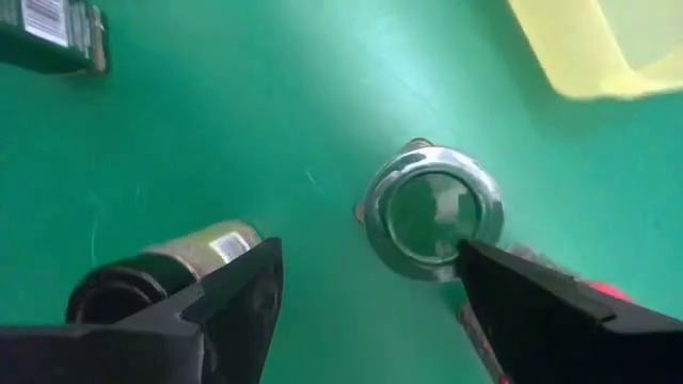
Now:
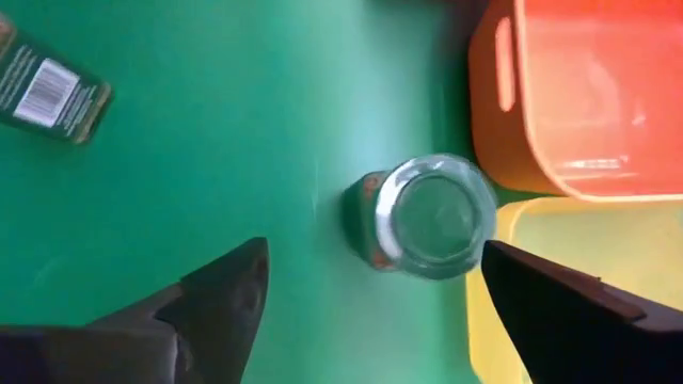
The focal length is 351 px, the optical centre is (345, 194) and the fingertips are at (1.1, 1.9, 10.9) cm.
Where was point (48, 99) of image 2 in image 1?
[46, 16]
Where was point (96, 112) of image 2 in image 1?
[99, 35]
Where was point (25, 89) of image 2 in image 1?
[19, 4]
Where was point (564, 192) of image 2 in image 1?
out of view
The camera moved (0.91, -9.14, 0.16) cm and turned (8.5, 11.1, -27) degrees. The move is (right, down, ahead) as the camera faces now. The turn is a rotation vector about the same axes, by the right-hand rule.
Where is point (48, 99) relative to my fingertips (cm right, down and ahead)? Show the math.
Same point in image 1: (46, 16)
Lens distortion: small
With the camera's turn undone = (46, 16) rotated by (-8.5, -11.1, 27) degrees = (67, -85)
Disparity in y = -85 − 99 = -184 px
Pixels from centre = -85 − 194 = -279 px
Depth = (focal length × move down − pixels from centre × move ahead) / disparity = (351 × (-9.14) − (-279) × 0.16) / (-184) = (-3208.14 − (-44.64)) / (-184) = -3163.5 / (-184) = 17.2 cm
Right of the camera ≈ -14.8 cm
Down from the camera ≈ -4.7 cm
Offset = (right, down, depth) − fingertips = (-14.8, -4.7, 17.2) − (1.1, 1.9, 10.9) = (-15.9, -6.6, 6.3) cm
Between the fingers? no
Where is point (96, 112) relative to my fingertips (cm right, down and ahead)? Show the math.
Same point in image 1: (99, 35)
Lens distortion: small
With the camera's turn undone = (99, 35) rotated by (-8.5, -11.1, 27) degrees = (111, -38)
Disparity in y = -38 − 112 = -150 px
Pixels from centre = -38 − 194 = -232 px
Depth = (focal length × move down − pixels from centre × move ahead) / disparity = (351 × (-9.14) − (-232) × 0.16) / (-150) = (-3208.14 − (-37.12)) / (-150) = -3171.02 / (-150) = 21.1 cm
Right of the camera ≈ -15.2 cm
Down from the camera ≈ -5.0 cm
Offset = (right, down, depth) − fingertips = (-15.2, -5.0, 21.1) − (1.1, 1.9, 10.9) = (-16.3, -6.9, 10.2) cm
Between the fingers? no
